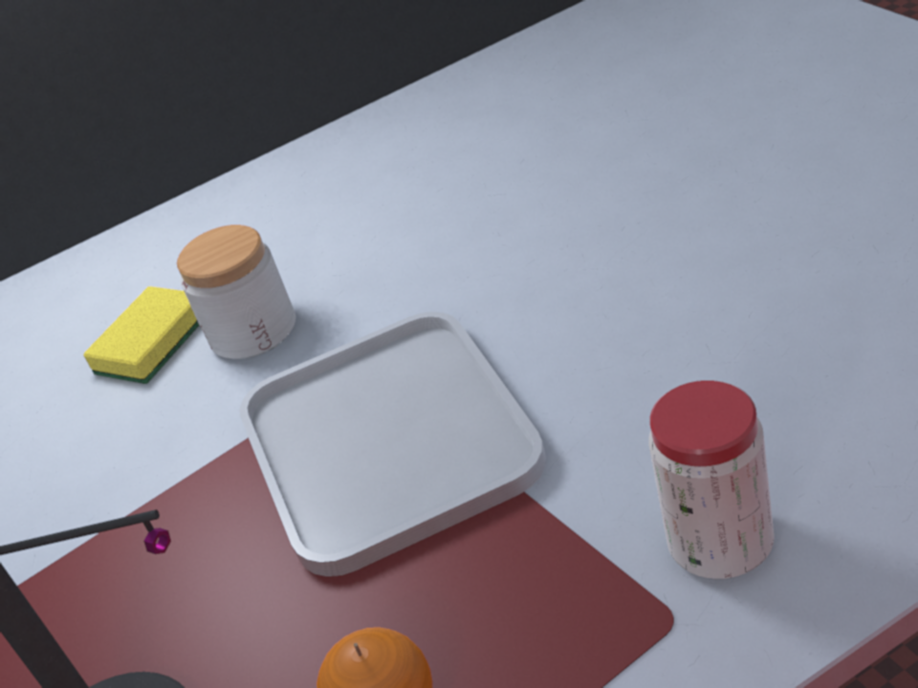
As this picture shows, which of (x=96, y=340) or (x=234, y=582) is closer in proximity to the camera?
(x=234, y=582)

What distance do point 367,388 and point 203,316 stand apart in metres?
0.171

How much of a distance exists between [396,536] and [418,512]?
0.115 ft

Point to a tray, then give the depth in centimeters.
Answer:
(388, 442), 98.6 centimeters

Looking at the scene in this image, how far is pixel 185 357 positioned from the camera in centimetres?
114.7

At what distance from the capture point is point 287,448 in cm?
100.9

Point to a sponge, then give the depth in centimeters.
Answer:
(143, 336), 114.1 centimeters

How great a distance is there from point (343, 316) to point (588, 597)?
16.42 inches

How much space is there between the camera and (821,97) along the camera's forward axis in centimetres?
123.9

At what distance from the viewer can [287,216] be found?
1.301m

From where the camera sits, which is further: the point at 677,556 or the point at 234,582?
the point at 234,582

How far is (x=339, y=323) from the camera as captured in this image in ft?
3.717

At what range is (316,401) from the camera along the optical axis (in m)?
1.047

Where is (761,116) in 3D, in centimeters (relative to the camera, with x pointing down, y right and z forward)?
(-23.0, 30.5, 123.9)

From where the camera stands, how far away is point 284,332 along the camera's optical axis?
1122mm

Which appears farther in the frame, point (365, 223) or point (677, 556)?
point (365, 223)

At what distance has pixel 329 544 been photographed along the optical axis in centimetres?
91.5

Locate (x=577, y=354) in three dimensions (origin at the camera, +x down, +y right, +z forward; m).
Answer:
(0.009, 0.098, 1.022)

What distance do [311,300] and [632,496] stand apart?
0.417m
